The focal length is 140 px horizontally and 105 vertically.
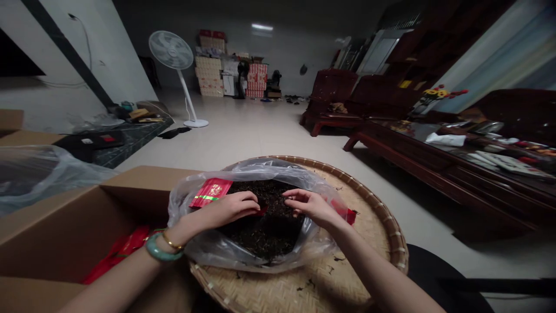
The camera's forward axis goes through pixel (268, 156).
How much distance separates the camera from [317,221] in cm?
28.0

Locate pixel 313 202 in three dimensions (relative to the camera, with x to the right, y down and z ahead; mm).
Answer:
(96, 131, 288)

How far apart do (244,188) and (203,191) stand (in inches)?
4.78

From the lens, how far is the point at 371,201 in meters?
0.529

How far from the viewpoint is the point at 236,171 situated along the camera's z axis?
16.59 inches

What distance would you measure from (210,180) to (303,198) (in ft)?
0.980

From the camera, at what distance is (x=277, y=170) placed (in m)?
0.441

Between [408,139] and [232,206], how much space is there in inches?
65.60

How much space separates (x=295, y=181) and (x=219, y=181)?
0.245 m

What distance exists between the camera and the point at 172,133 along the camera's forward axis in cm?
174.6

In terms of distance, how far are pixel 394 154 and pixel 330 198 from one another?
124.8 cm

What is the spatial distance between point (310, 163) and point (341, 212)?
357 mm

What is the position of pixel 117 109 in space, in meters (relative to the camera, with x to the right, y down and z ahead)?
(-1.784, -0.732, 1.600)

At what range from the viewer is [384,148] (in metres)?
1.280

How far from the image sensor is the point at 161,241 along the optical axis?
0.227 meters

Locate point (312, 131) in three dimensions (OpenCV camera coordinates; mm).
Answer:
(687, -511, 2092)

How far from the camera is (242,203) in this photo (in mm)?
267

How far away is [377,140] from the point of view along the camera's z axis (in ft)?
4.518
